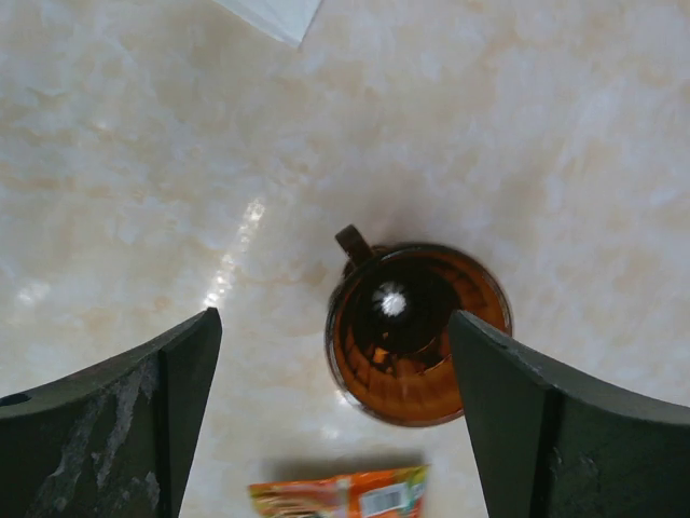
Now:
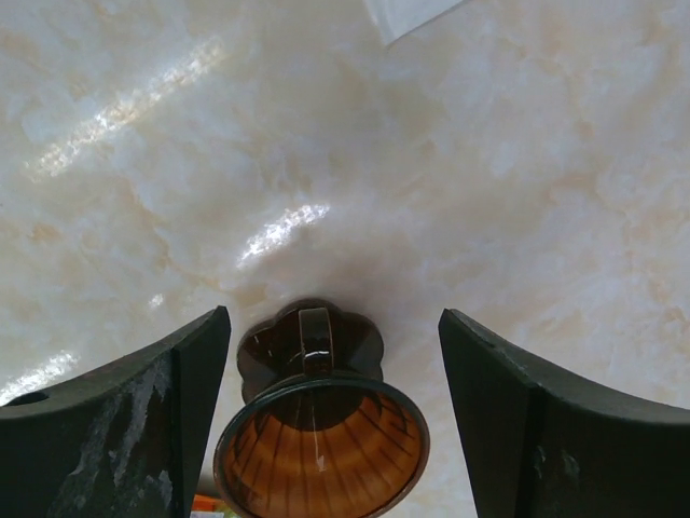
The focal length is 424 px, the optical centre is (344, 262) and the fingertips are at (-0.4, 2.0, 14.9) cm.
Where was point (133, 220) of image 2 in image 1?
[210, 261]
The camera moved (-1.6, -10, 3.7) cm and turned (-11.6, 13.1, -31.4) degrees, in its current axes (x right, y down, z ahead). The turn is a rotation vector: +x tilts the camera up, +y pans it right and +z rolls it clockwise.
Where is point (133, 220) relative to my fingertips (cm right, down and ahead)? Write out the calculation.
Same point in image 1: (210, 261)
Lens distortion: small
Without the rotation = (210, 261) rotated by (11.6, -13.1, 31.4) degrees = (139, 64)
Shift in y = 64 - 220 = -156 px
Pixels from centre = 64 - 262 = -198 px
Depth = (focal length * move down - pixels from centre * move ahead) / shift = (424 * (-10) - (-198) * 3.7) / (-156) = (-4240 - (-732.6)) / (-156) = -3507.4 / (-156) = 22.5 cm
Right of the camera = (x - centre x) * depth / focal length = (133 - 344) * 22.5 / 424 = -11.2 cm
Down from the camera = (y - centre y) * depth / focal length = (220 - 262) * 22.5 / 424 = -2.2 cm
Offset = (right, down, depth) - fingertips = (-11.2, -2.2, 22.5) - (-0.4, 2.0, 14.9) = (-10.8, -4.2, 7.6) cm
Between the fingers? no
